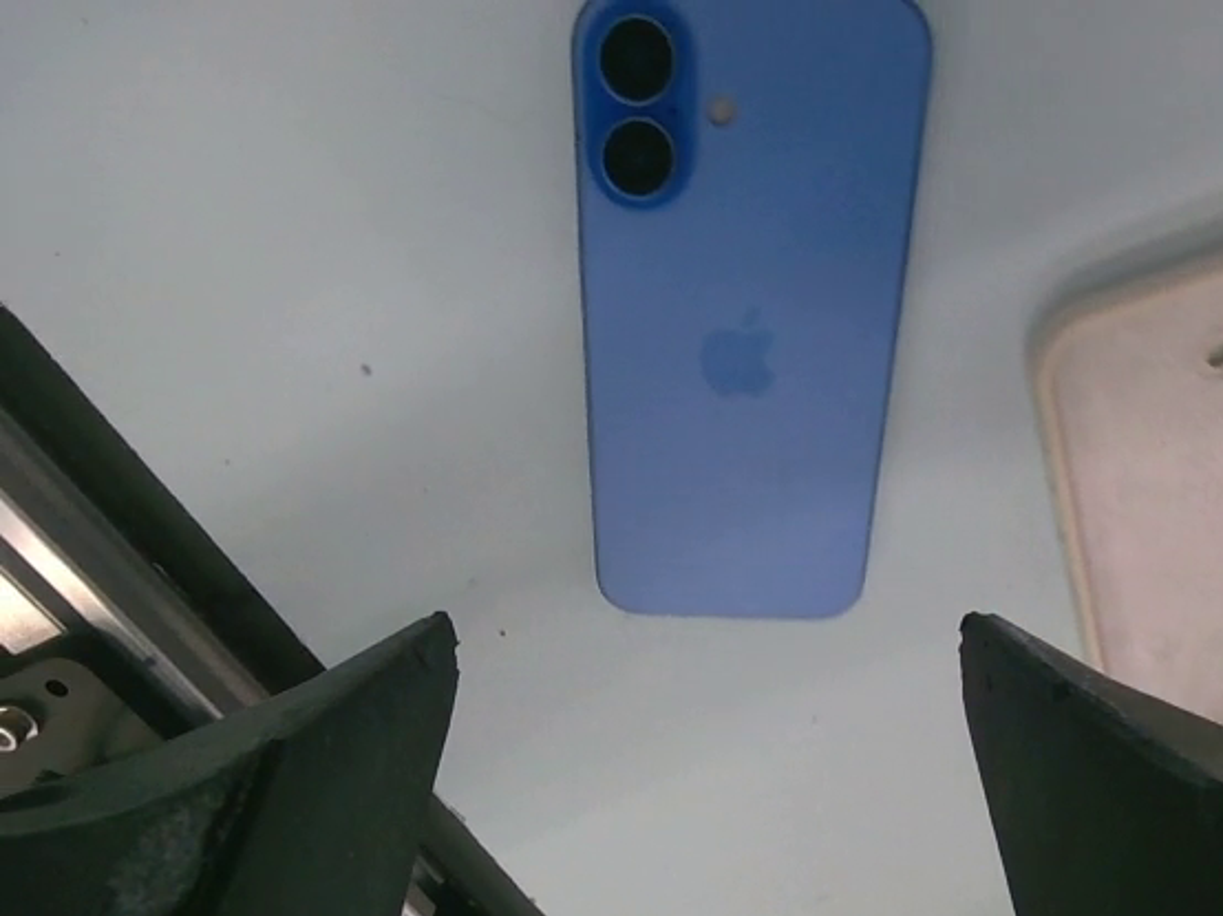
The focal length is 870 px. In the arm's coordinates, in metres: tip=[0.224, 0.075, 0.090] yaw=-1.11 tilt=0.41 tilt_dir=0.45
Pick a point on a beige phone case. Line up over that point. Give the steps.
Beige phone case: pixel (1219, 475)
Where the gripper would land: (705, 474)
Offset right in the picture ≈ 0.128 m
Offset up in the picture ≈ -0.002 m
Picture right, in the arm's axes = (cos(yaw), sin(yaw)) = (cos(-1.11), sin(-1.11)) = (0.445, -0.896)
Picture up, in the arm's axes = (-sin(yaw), cos(yaw)) = (0.896, 0.445)
Move = offset right · picture right + offset up · picture up = 0.128 · (0.445, -0.896) + (-0.002) · (0.896, 0.445) = (0.055, -0.116) m
Goal = tip + move = (0.224, 0.075) + (0.055, -0.116) = (0.279, -0.041) m
Distance to move = √(0.055² + (-0.116)²) = 0.128 m
Lined up to begin with (within 0.02 m)? 0.128 ≥ 0.02, so no
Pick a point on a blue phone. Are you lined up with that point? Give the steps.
Blue phone: pixel (747, 137)
Where the gripper would land: (705, 474)
Offset right in the picture ≈ 0.010 m
Offset up in the picture ≈ 0.076 m
Picture right, in the arm's axes = (cos(yaw), sin(yaw)) = (cos(-1.11), sin(-1.11)) = (0.445, -0.896)
Picture up, in the arm's axes = (-sin(yaw), cos(yaw)) = (0.896, 0.445)
Move = offset right · picture right + offset up · picture up = 0.010 · (0.445, -0.896) + 0.076 · (0.896, 0.445) = (0.073, 0.025) m
Goal = tip + move = (0.224, 0.075) + (0.073, 0.025) = (0.297, 0.100) m
Distance to move = √(0.073² + 0.025²) = 0.077 m
Lined up (within 0.02 m)? 0.077 ≥ 0.02, so no
